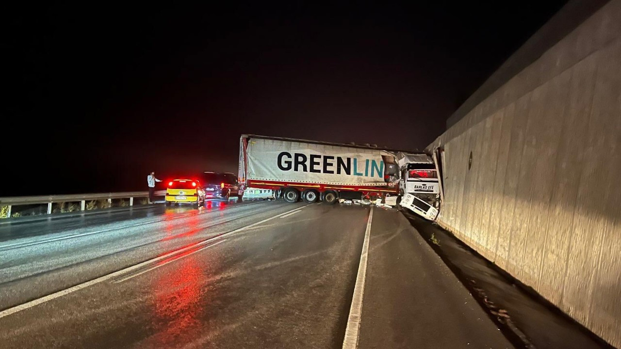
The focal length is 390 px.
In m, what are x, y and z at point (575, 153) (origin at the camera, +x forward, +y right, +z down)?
(5.48, 3.68, -0.29)

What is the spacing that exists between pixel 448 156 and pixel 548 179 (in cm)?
1025

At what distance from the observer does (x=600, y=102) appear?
16.4ft

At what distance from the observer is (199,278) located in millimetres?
6535

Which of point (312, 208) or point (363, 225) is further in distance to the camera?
point (312, 208)

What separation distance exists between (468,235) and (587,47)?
268 inches

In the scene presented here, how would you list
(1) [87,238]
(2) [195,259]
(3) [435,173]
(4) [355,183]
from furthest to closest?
(4) [355,183]
(3) [435,173]
(1) [87,238]
(2) [195,259]

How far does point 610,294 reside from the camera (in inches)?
171

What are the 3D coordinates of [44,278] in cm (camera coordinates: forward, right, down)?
(636, -428, 168)

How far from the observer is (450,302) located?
5.70m

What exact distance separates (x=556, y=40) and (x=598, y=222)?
10716 millimetres

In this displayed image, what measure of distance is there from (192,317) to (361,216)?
14057 millimetres

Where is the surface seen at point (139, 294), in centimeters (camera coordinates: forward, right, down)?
(560, -242, 171)

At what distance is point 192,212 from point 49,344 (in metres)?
14.4

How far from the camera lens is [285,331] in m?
4.46

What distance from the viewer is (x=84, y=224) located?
13.4 metres

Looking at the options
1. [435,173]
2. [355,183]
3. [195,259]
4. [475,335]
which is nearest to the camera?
[475,335]

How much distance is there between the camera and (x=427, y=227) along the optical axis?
1584 cm

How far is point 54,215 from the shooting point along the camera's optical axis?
54.1ft

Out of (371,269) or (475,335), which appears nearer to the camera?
(475,335)

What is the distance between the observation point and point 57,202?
17938 millimetres

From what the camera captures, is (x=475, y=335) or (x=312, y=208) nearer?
(x=475, y=335)

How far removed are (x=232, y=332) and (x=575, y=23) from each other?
12.9m
